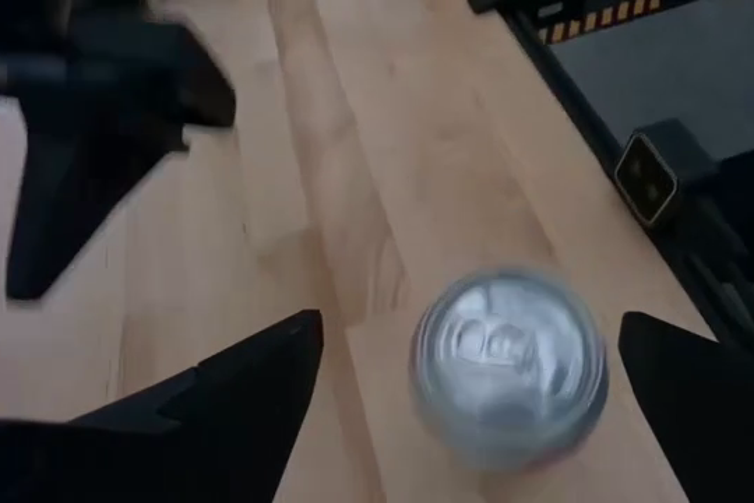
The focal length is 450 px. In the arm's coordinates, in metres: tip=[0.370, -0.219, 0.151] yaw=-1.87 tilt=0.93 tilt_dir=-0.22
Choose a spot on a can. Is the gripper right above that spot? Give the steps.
Can: pixel (507, 350)
Going straight down, the gripper lands at: (478, 373)
Gap right in the picture ≈ 0.009 m
Gap up in the picture ≈ 0.007 m
Picture right, in the arm's axes = (cos(yaw), sin(yaw)) = (cos(-1.87), sin(-1.87)) = (-0.295, -0.956)
Picture up, in the arm's axes = (-sin(yaw), cos(yaw)) = (0.956, -0.295)
Move = gap right × picture right + gap up × picture up = 0.009 × (-0.295, -0.956) + 0.007 × (0.956, -0.295) = (0.004, -0.011) m
Target = tip + move = (0.370, -0.219) + (0.004, -0.011) = (0.374, -0.230) m
Length of the move = √(0.004² + (-0.011)²) = 0.012 m
Lined up (within 0.02 m)? 0.012 < 0.02, so yes
